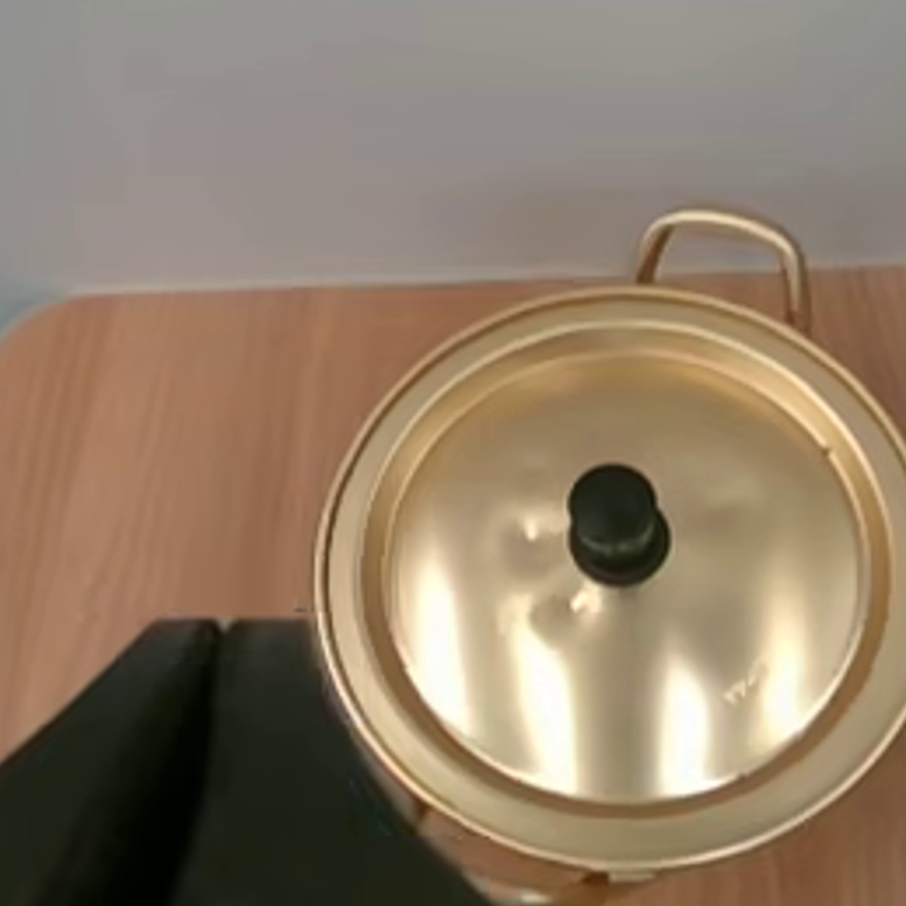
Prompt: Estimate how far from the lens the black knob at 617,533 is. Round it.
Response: 35 cm

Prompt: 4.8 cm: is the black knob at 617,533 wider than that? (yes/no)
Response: No

